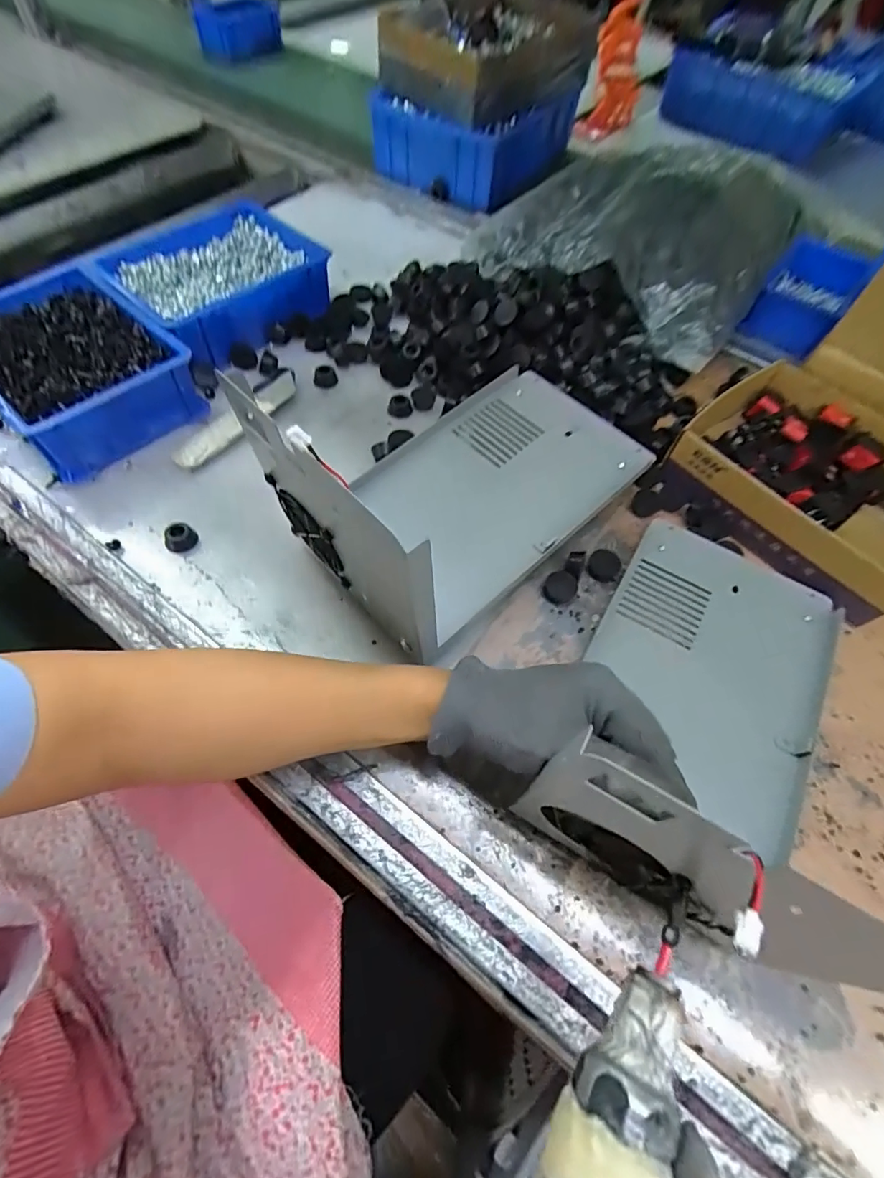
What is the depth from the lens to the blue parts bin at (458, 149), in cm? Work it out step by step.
Edge pixels: (371, 152), (566, 152)
Physical span across the view ≈ 28.7 cm
Span in pixels = 566 − 371 = 195 px
Focal length ≈ 510 px
Distance = focal length × physical span ÷ span in pixels = 510 × 28.7 ÷ 195 = 75.1 cm
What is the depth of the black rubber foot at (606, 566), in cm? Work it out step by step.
Edge pixels: (586, 566), (622, 566)
Physical span across the view ≈ 3.0 cm
Span in pixels = 622 − 586 = 36 px
Distance = focal length × physical span ÷ span in pixels = 510 × 3.0 ÷ 36 = 42.5 cm
